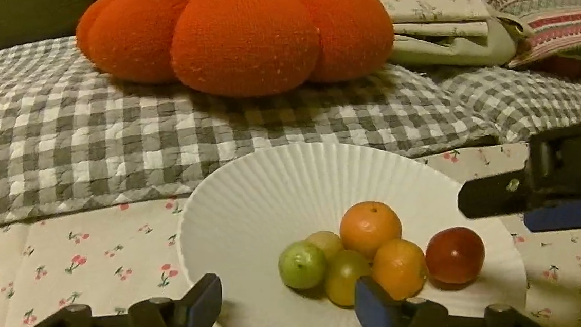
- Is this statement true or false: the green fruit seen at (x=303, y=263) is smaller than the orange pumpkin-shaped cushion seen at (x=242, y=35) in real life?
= true
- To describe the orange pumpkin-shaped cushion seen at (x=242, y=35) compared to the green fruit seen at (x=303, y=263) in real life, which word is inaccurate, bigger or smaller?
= smaller
